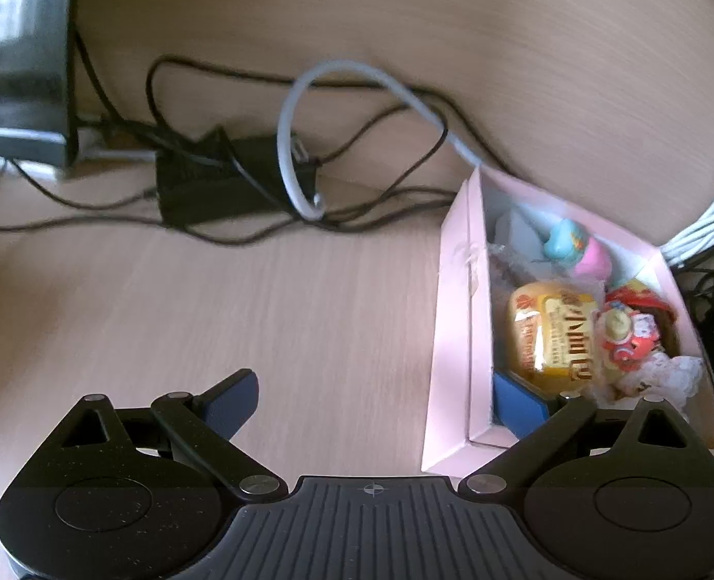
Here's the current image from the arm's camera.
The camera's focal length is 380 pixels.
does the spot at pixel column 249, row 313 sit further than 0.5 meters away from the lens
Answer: no
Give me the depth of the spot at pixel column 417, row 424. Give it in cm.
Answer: 20.0 centimeters
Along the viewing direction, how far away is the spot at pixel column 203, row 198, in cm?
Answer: 24.6 centimeters
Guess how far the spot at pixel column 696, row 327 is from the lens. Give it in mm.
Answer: 286 millimeters
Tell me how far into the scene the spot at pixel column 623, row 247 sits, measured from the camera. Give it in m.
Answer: 0.268 meters
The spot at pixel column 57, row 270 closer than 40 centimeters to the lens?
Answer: yes
